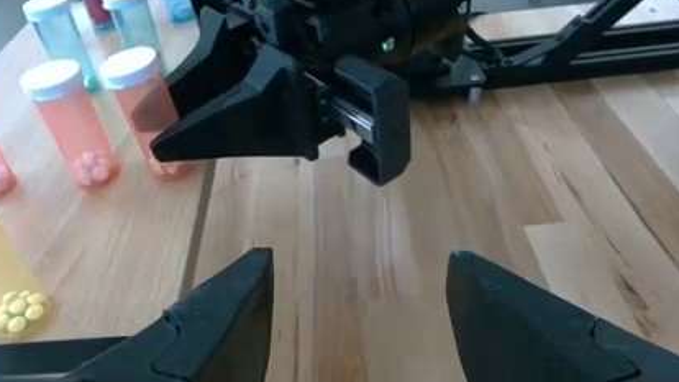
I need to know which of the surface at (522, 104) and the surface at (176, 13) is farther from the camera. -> Farther: the surface at (522, 104)
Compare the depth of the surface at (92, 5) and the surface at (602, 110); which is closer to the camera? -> The surface at (92, 5) is closest.
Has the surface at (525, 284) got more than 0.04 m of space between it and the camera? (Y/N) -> Y
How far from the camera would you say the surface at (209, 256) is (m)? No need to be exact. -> 0.42 m from the camera.
